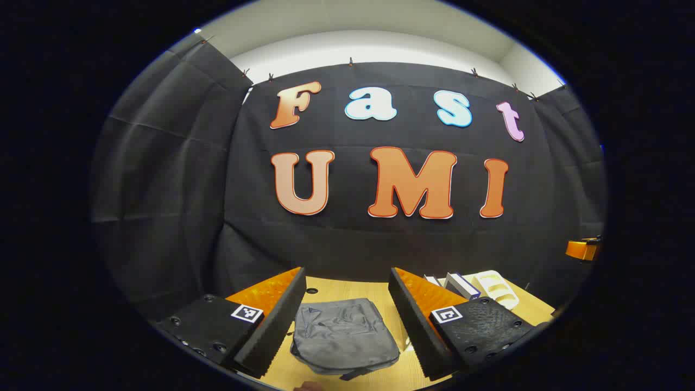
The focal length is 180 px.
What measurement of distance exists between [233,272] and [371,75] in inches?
58.88

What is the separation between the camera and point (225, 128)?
0.78 m

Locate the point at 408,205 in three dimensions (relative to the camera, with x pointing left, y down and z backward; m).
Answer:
(-0.260, 0.032, -0.704)

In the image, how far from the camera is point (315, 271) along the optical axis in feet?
2.74

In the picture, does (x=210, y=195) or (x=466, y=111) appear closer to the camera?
(x=466, y=111)

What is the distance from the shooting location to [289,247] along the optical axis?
0.84 m

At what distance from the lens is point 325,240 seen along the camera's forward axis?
2.617ft

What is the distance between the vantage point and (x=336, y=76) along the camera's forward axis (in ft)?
2.37

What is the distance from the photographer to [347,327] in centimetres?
42.3

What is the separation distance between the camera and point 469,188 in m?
0.65

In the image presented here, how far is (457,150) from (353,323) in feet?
2.94

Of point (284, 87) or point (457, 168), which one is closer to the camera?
point (457, 168)

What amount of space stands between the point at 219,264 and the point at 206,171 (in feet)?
2.04

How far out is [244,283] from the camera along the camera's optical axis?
0.80m

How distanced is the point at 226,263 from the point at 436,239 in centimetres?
117.5

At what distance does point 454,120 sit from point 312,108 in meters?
0.70

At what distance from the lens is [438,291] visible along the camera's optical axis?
0.318 ft

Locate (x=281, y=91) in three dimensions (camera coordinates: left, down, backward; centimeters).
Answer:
(37.6, -70.3, -77.1)

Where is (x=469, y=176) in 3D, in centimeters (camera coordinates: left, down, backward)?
(-55.9, -11.4, -64.4)

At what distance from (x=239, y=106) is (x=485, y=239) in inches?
67.07
